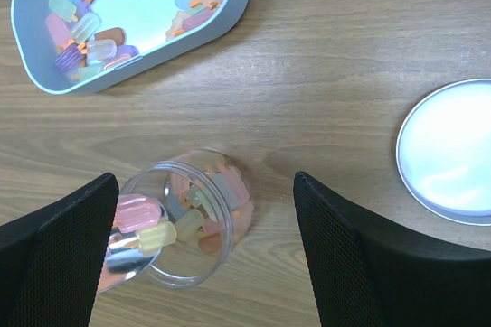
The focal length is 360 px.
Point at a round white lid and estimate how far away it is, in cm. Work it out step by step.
Position in the image: (451, 138)
Endpoints: (450, 85), (450, 219)
Apparent span = 219 − 85 = 134 px
Actual span ≈ 8.1 cm
Distance = focal length × actual span / apparent span = 360 × 8.1 / 134 = 21.8 cm
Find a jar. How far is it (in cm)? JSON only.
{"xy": [203, 210], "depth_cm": 21.7}
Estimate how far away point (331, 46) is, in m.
0.24
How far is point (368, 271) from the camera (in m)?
0.07
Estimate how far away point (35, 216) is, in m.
0.10
